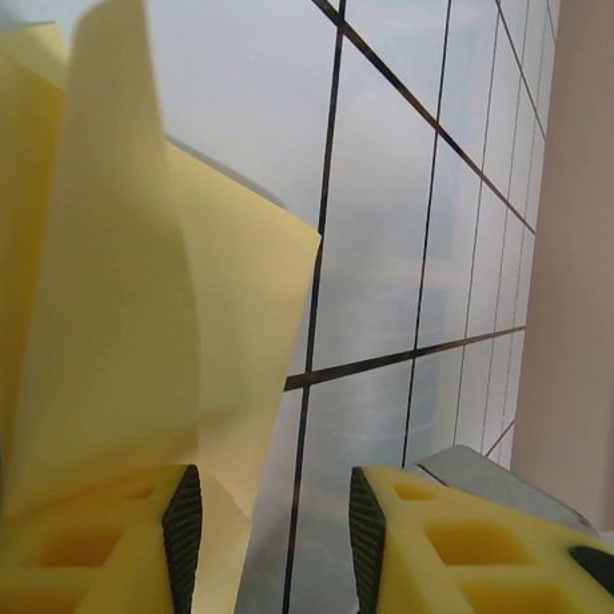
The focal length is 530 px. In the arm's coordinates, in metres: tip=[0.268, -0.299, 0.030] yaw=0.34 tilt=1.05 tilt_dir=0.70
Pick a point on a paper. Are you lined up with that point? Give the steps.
Paper: pixel (146, 280)
Spot straight below the gripper: (198, 465)
Gap right in the picture ≈ -0.014 m
Gap up in the picture ≈ 0.038 m
Picture right, in the arm's axes = (cos(yaw), sin(yaw)) = (cos(0.34), sin(0.34)) = (0.943, 0.333)
Picture up, in the arm's axes = (-sin(yaw), cos(yaw)) = (-0.333, 0.943)
Move = gap right × picture right + gap up × picture up = -0.014 × (0.943, 0.333) + 0.038 × (-0.333, 0.943) = (-0.026, 0.031) m
New position = tip + move = (0.268, -0.299) + (-0.026, 0.031) = (0.242, -0.268) m
Distance to move = √((-0.026)² + 0.031²) = 0.040 m
Lined up (within 0.02 m)? 0.040 ≥ 0.02, so no
